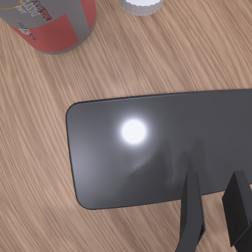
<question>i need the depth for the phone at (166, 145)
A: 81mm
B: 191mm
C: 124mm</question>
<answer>C</answer>
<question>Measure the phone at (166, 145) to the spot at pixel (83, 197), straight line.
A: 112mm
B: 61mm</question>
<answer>B</answer>
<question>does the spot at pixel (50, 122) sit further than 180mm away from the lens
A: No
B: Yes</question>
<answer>A</answer>
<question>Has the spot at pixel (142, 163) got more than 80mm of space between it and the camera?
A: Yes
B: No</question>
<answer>A</answer>
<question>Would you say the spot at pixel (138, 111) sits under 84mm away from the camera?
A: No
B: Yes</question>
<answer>A</answer>
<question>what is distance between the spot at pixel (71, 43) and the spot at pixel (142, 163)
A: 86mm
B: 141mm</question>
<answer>A</answer>
